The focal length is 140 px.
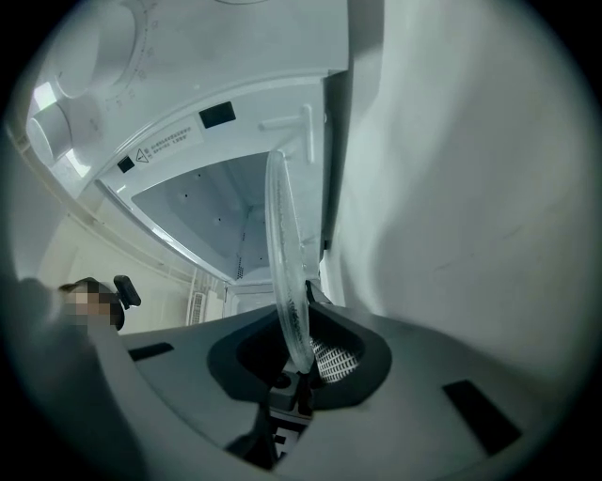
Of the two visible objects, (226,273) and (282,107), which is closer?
(282,107)

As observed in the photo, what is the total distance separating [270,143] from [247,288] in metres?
0.323

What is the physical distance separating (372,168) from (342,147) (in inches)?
1.78

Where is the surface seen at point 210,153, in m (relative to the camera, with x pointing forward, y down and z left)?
(0.083, -0.061, 0.066)

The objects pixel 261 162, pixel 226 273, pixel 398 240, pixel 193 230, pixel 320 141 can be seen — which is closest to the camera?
pixel 398 240

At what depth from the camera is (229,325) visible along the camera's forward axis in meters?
0.066

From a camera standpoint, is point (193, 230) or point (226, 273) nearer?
point (193, 230)

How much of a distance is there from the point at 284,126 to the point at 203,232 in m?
0.256

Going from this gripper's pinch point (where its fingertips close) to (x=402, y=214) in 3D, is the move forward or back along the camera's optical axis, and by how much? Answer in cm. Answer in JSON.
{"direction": "back", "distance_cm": 4.7}

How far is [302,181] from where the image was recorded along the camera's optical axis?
11.5 cm

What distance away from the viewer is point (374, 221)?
87 millimetres

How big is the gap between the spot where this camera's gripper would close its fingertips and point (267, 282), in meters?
0.236

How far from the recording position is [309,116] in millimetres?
73

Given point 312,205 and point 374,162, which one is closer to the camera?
point 374,162

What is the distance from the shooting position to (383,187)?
0.230 ft

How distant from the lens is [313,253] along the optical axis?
8.99 inches

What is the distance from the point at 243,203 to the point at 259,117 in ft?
1.306

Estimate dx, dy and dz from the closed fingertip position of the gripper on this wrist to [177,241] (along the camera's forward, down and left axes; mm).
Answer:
(63, -47, 176)

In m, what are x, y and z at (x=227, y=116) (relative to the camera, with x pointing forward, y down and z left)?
(0.065, -0.074, 0.046)

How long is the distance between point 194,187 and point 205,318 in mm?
2960

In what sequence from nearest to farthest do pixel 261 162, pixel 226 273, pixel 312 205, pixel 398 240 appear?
1. pixel 398 240
2. pixel 312 205
3. pixel 226 273
4. pixel 261 162

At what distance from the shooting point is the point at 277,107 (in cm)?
6.6

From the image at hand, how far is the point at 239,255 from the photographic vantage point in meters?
0.365

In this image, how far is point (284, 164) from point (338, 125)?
0.055m

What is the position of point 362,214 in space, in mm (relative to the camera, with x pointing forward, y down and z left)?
(103, -18, -46)

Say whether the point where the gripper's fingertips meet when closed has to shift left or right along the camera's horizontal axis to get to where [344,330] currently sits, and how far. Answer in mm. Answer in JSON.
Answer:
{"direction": "right", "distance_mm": 31}

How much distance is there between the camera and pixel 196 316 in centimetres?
209.2
